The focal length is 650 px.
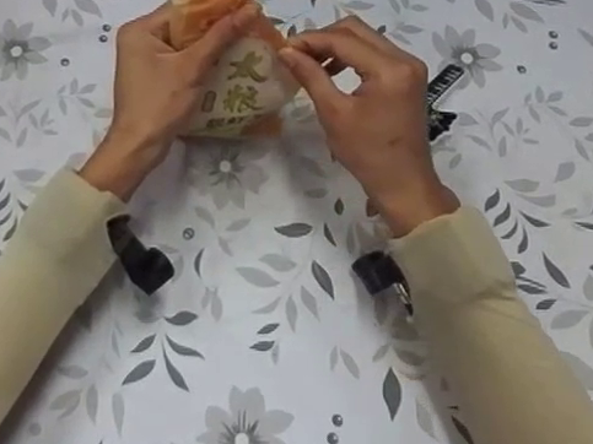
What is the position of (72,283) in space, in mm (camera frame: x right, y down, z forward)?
(-144, 42, 411)

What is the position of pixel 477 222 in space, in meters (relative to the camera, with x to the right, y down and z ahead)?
(0.113, -0.001, 0.488)

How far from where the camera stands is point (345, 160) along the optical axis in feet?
1.576

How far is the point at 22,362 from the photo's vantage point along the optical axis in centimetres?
39.3

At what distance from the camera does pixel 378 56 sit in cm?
45.9

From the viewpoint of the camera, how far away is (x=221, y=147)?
22.53 inches

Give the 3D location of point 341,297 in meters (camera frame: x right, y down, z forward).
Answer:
(0.032, 0.059, 0.555)

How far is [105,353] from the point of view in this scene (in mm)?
484

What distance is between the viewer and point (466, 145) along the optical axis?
636 millimetres

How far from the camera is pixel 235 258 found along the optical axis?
54.1 centimetres

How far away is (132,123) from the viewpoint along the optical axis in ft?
1.398

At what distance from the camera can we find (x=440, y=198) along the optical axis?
488 mm
